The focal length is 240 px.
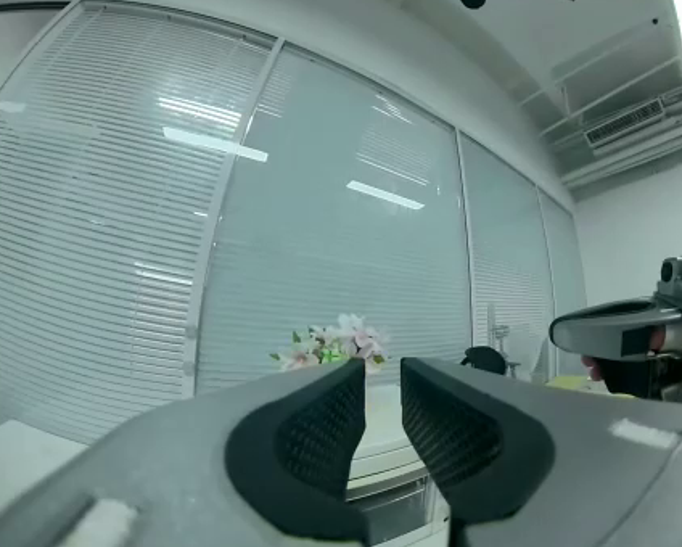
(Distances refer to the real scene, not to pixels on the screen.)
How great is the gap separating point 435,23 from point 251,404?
2.504 metres

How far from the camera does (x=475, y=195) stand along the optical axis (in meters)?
1.164

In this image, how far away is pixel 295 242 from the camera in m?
0.750

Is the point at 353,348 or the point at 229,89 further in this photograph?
the point at 229,89

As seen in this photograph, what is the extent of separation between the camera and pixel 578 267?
1.813 meters

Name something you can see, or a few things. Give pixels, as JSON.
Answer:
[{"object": "oven", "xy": [386, 477]}]

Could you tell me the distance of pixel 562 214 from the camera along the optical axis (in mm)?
1793

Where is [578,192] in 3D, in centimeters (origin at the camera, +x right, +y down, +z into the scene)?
(281.3, -90.9, 197.6)

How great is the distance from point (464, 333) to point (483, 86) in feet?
6.688

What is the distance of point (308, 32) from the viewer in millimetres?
868

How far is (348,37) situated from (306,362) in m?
1.524

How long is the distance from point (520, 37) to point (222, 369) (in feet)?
9.053

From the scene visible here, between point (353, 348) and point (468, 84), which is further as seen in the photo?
point (468, 84)

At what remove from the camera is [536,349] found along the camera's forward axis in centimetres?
126.7

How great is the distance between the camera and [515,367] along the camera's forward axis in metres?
1.140

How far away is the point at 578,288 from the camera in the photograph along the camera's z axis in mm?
1742

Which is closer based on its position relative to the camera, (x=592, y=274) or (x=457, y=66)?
(x=457, y=66)

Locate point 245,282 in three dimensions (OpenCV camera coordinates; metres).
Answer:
(-0.271, 0.028, 0.681)
